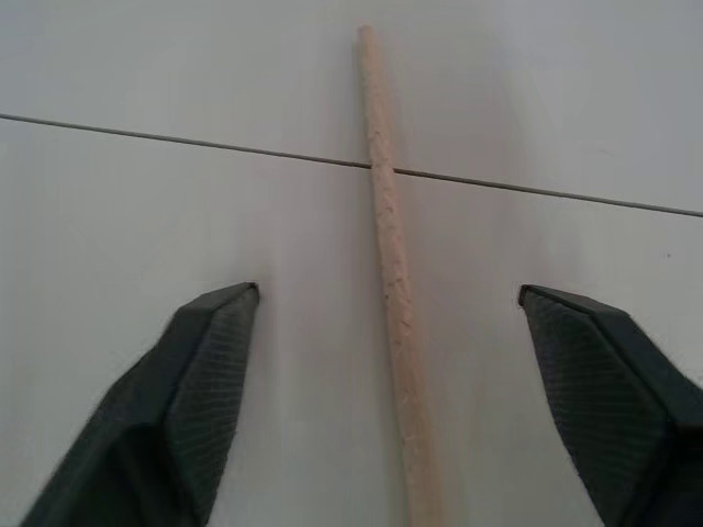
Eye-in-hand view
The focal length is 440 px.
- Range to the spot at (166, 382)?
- 6.1 cm
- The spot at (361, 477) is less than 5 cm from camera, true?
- No
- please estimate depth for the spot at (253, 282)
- 10.5 cm
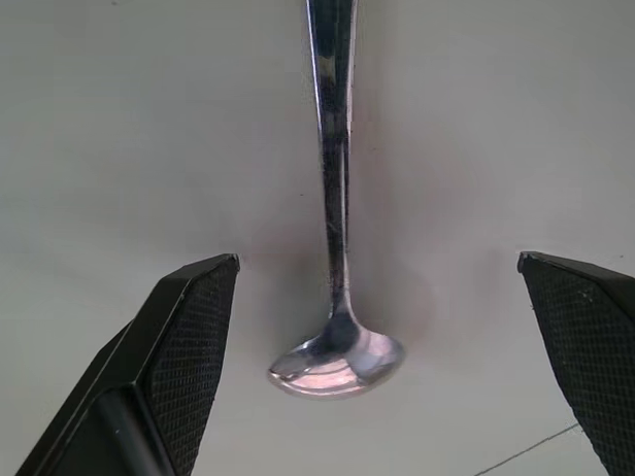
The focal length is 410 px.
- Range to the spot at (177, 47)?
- 8.0 cm
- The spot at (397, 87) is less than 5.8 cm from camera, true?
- No
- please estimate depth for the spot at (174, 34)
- 7.9 cm
